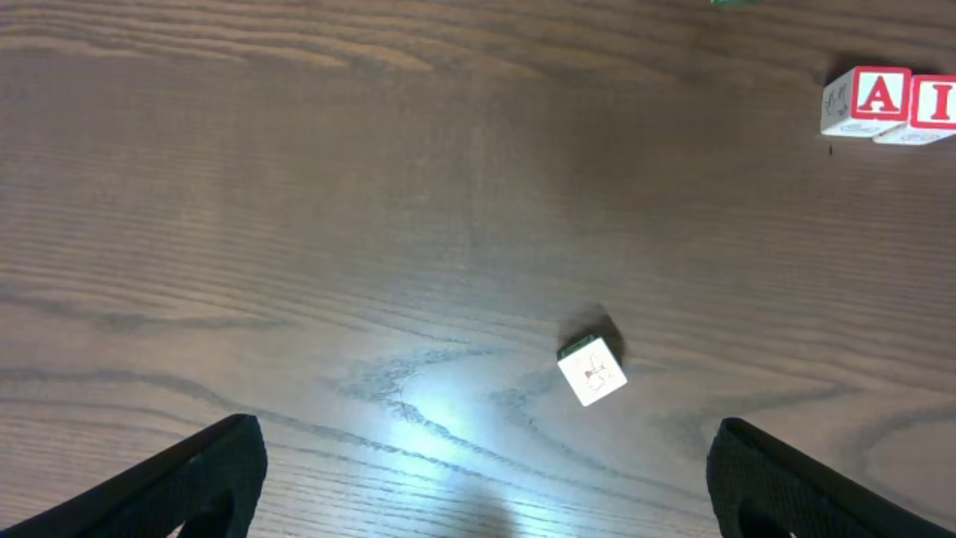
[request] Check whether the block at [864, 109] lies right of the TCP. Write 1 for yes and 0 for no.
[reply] 1
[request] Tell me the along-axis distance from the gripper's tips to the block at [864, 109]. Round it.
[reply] 21 centimeters forward.
